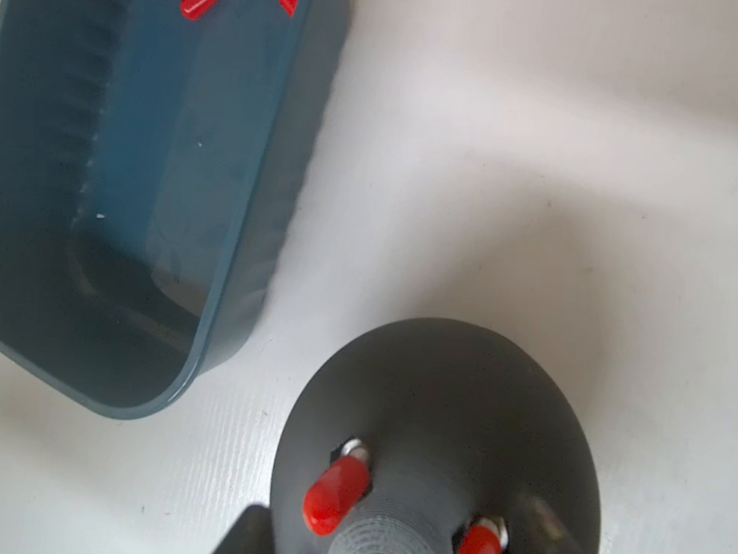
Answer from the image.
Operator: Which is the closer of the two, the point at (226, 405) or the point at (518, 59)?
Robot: the point at (518, 59)
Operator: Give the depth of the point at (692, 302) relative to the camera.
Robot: around 22 cm
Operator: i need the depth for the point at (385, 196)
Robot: around 26 cm
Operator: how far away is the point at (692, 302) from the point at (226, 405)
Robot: around 25 cm
